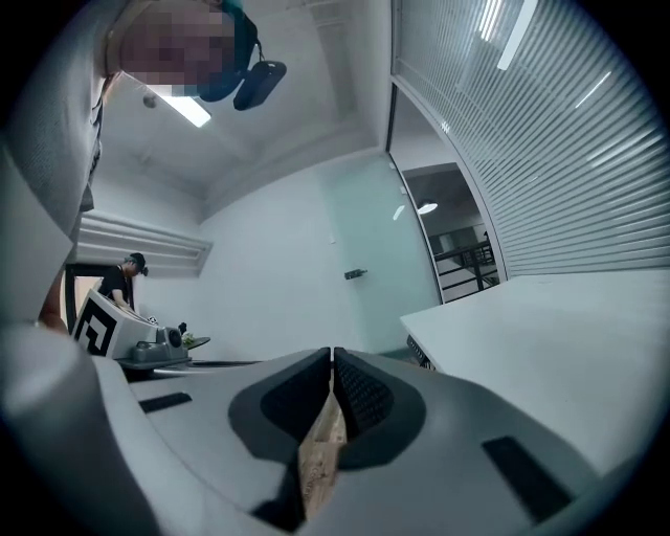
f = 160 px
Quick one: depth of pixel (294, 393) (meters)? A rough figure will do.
Approx. 0.07 m.
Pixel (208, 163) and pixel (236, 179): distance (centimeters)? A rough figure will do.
Approx. 55 cm.
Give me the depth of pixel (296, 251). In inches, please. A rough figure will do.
Approx. 69 in.
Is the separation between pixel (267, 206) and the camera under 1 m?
No.
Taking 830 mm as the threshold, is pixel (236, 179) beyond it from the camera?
Yes.
